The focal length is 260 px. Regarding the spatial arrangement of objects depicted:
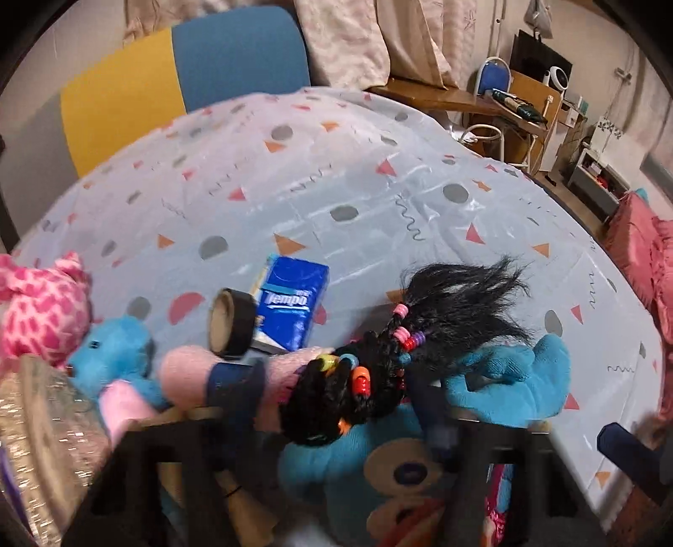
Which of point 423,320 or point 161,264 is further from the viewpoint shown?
point 161,264

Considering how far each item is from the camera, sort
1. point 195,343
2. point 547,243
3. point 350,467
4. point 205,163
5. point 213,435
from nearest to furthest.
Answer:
point 213,435 → point 350,467 → point 195,343 → point 547,243 → point 205,163

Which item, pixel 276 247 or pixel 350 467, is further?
pixel 276 247

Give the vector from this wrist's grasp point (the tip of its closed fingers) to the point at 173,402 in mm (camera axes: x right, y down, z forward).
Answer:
(-102, 34, 1)

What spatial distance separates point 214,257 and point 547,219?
0.454 metres

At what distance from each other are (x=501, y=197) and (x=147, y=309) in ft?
1.498

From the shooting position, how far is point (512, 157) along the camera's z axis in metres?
1.269

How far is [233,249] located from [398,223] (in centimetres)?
16.9

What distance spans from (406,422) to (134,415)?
6.24 inches

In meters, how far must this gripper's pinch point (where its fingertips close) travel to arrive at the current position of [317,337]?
0.062

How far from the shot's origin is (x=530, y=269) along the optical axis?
0.751 ft

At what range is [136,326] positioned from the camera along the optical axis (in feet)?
0.490

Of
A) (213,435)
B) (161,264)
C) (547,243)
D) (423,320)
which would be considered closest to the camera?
(213,435)

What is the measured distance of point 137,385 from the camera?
12.9 cm

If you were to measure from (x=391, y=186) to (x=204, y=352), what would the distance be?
0.839 ft

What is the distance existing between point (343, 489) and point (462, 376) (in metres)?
0.092

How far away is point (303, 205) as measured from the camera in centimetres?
26.6

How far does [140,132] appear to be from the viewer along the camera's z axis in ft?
1.426

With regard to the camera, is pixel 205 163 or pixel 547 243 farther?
pixel 205 163

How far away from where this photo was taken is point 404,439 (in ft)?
0.329

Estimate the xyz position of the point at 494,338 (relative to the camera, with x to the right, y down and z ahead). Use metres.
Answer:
(0.100, 0.028, 0.137)

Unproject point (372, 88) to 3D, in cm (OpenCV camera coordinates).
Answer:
(11.7, -62.7, 59.8)

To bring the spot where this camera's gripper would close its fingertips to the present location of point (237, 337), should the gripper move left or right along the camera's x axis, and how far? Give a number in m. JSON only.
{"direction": "left", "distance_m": 0.061}

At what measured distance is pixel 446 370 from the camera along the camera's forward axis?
5.04 inches

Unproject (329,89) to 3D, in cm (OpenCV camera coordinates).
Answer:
(-1.1, -51.8, 50.7)

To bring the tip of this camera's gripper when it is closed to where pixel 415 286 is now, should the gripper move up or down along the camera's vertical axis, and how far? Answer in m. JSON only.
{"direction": "up", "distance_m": 0.039}

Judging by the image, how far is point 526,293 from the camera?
0.693ft
